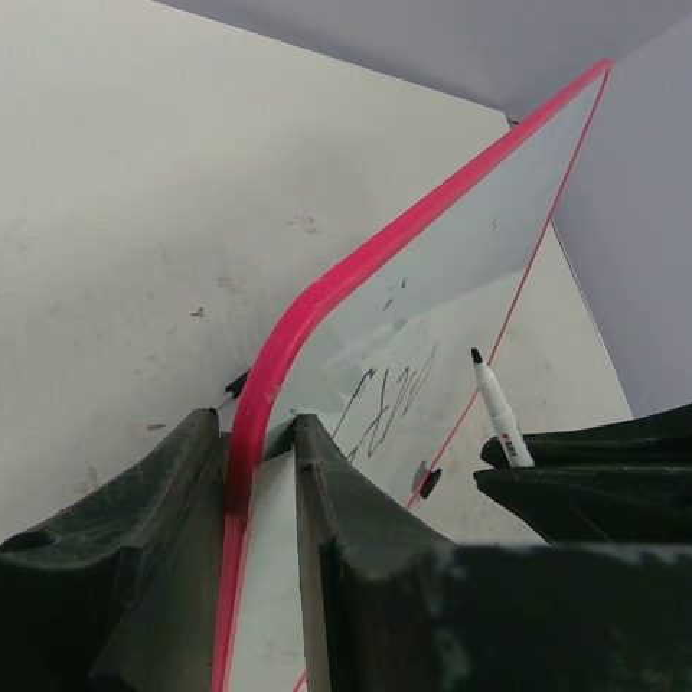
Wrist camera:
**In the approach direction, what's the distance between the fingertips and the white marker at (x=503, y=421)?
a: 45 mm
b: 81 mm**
b

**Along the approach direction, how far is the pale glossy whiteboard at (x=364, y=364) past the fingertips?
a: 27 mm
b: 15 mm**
a

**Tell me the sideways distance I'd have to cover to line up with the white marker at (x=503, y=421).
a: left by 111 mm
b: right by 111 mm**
b

